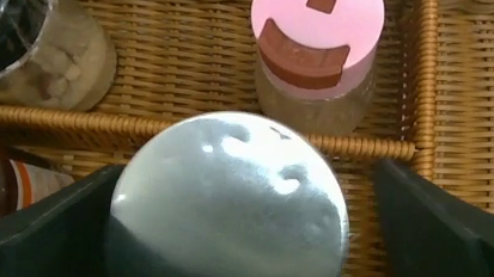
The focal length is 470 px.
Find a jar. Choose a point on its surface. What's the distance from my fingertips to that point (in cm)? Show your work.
Where the fingertips would meet: at (250, 172), depth ≈ 14.9 cm
Jar: at (318, 5), depth ≈ 16.4 cm
Forward = object depth − fingertip depth = 16.4 − 14.9 = 1.5 cm
Right of the fingertips ≈ 2.3 cm
Down from the fingertips ≈ -5.6 cm
Straight-line distance = √(forward² + right² + down²) = √(1.5² + 2.3² + (-5.6)²) = 6.2 cm
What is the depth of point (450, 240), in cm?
9.0
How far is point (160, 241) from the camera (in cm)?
11.0
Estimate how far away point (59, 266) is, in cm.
10.2
